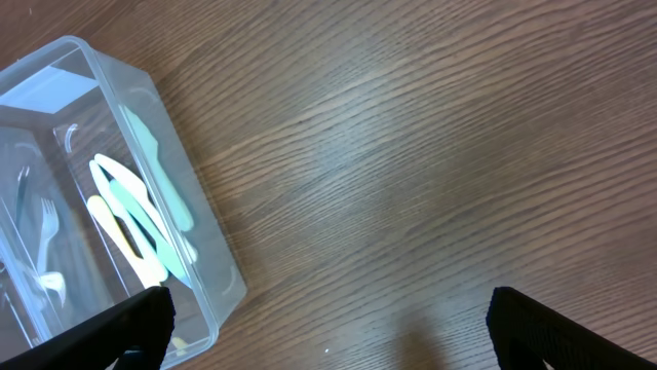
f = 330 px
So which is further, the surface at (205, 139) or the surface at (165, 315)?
surface at (205, 139)
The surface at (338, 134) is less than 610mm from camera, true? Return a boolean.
true
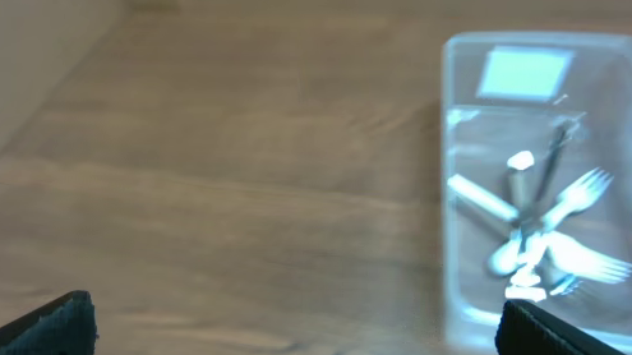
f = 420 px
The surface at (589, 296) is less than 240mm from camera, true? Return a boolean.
false
